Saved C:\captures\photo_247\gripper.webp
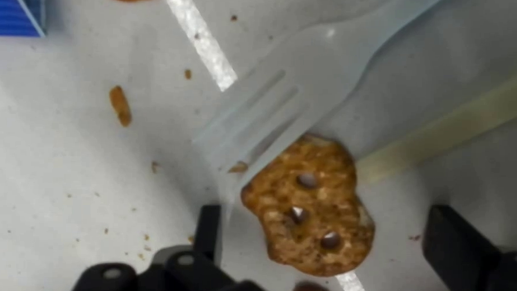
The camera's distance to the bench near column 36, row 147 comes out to 15.6 cm.
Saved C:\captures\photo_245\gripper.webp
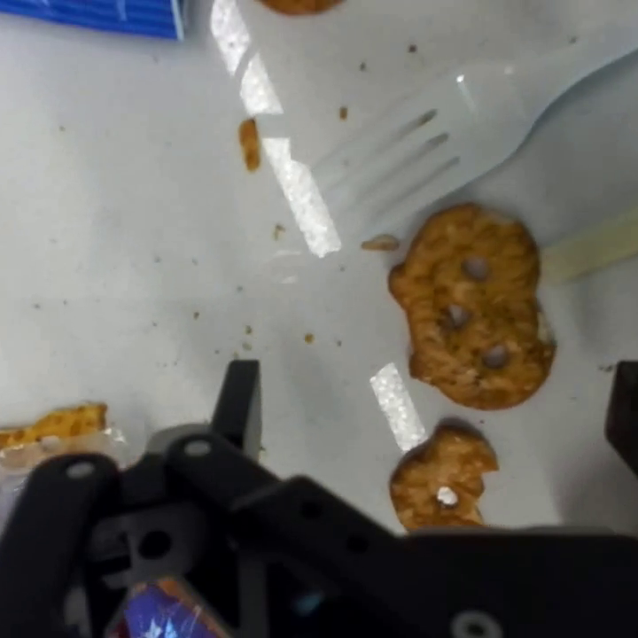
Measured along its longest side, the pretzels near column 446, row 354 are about 6.0 cm.
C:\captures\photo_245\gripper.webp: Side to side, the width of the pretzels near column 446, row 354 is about 3.6 cm.
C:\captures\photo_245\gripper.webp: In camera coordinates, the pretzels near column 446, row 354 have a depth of 18.5 cm.
